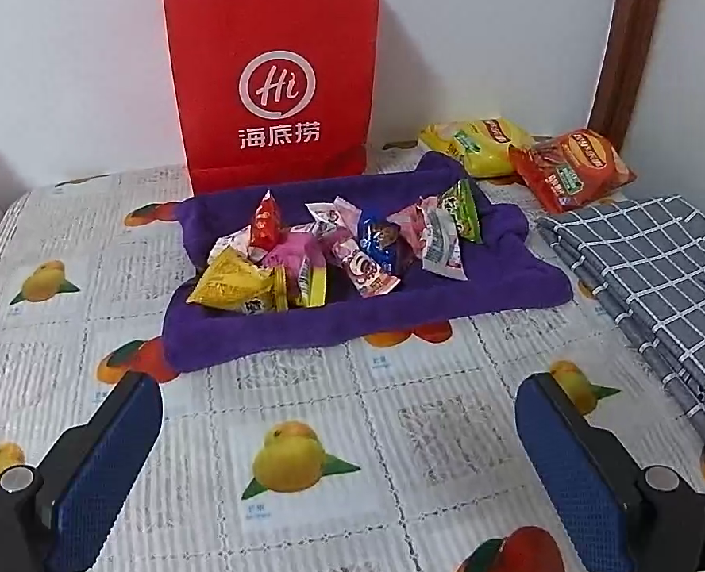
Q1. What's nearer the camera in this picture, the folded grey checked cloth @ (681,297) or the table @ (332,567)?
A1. The table is nearer.

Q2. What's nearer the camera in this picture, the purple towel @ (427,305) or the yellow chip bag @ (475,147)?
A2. The purple towel is nearer.

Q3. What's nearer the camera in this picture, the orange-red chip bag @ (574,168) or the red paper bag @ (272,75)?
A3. The red paper bag is nearer.

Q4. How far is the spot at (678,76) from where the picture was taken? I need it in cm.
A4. 59.9 centimetres from the camera.

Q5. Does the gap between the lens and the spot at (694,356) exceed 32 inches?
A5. No

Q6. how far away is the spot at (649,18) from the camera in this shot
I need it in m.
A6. About 0.602 metres.

